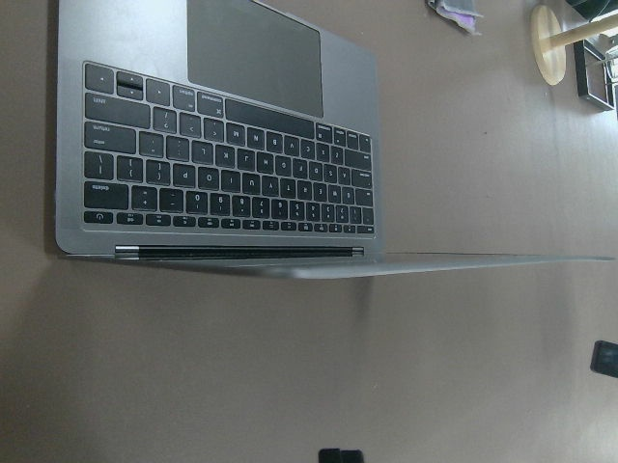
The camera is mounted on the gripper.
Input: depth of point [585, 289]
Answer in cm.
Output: Approximately 91.8 centimetres.
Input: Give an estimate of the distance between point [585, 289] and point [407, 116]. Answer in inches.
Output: Just about 25.5 inches.
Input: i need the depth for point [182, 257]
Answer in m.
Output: Its depth is about 0.314 metres.
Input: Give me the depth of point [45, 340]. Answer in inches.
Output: It's 10.3 inches away.
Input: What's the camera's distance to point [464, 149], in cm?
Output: Estimated at 61.7 centimetres.
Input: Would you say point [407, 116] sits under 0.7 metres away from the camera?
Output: yes
